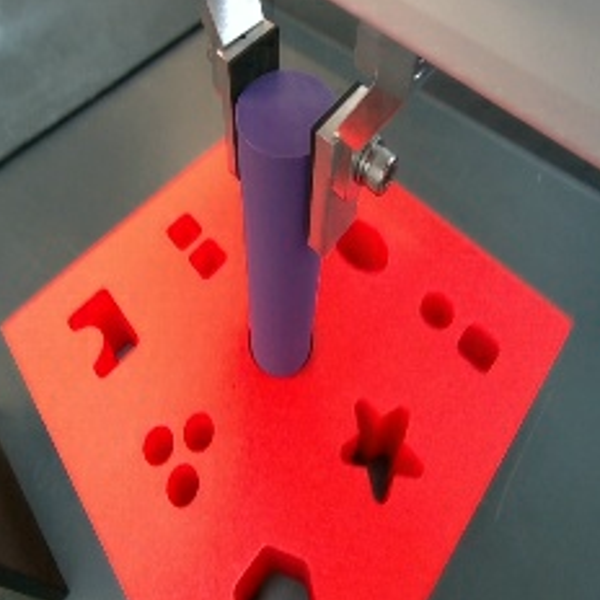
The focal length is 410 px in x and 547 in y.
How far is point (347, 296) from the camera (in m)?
0.233
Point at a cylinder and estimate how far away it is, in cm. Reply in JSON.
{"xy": [278, 115], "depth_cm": 12.4}
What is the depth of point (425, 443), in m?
0.192
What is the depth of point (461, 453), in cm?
18.9
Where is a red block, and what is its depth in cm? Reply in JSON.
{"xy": [203, 474], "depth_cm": 19.1}
